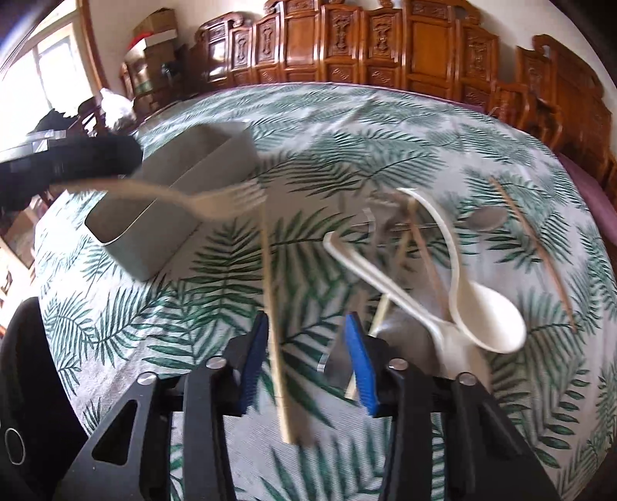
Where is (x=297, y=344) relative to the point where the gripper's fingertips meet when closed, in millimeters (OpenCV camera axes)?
(-7, 15, 10)

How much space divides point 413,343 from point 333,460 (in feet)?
0.264

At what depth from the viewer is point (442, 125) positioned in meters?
0.325

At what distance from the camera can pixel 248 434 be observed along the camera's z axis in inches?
4.17

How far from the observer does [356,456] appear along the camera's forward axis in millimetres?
94

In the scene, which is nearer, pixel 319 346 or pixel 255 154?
pixel 319 346

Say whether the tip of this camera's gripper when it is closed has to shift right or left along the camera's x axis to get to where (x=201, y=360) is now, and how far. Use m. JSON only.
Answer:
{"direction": "left", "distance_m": 0.071}

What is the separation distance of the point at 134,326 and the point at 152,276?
50 millimetres

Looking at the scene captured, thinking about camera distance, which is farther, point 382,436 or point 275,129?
point 275,129

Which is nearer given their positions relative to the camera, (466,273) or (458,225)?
(466,273)

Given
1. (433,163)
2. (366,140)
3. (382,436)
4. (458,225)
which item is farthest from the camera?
(366,140)

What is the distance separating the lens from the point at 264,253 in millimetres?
184

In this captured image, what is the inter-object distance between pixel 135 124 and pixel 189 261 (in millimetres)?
1893

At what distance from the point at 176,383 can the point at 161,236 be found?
0.484 feet

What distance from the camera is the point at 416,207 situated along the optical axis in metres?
0.199

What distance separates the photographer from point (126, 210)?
0.744ft

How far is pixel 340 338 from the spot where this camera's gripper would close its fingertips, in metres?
0.024

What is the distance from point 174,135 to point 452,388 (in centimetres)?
61.5

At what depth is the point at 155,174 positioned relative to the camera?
24.9 centimetres

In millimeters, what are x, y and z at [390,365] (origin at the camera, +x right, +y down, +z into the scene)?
(30, 38, 75)

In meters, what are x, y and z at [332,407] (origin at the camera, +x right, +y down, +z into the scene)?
(0.014, 0.082, 0.113)

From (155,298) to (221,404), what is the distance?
0.469 ft

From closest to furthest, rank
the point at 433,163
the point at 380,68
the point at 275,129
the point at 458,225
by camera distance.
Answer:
the point at 458,225 → the point at 433,163 → the point at 275,129 → the point at 380,68

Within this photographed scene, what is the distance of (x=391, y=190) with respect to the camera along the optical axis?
0.715 ft

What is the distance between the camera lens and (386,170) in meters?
0.239

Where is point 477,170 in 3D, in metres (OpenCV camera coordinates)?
(0.221, -0.117, 0.235)

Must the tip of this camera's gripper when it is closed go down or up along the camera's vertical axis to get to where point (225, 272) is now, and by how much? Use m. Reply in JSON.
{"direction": "up", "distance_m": 0.027}
